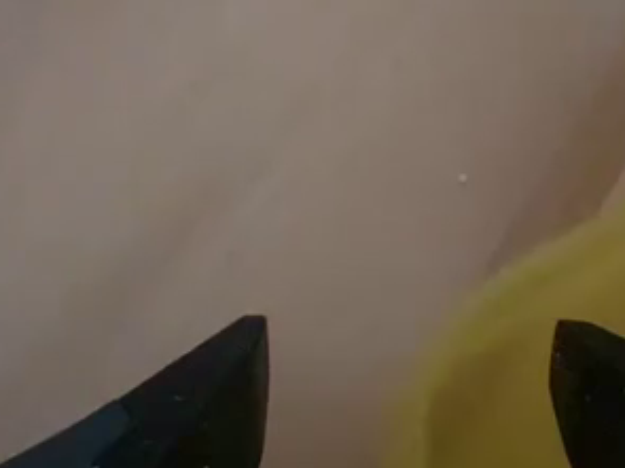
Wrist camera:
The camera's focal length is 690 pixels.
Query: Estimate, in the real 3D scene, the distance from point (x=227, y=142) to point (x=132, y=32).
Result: about 31mm
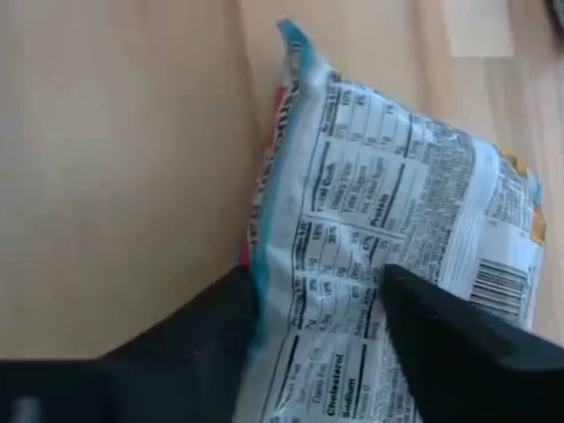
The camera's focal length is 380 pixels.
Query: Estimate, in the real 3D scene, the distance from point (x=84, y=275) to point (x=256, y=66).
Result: about 84mm
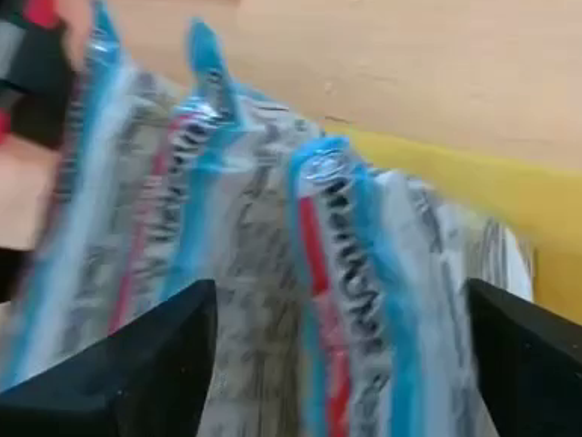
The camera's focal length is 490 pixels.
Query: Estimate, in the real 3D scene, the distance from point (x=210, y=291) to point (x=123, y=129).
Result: about 52mm
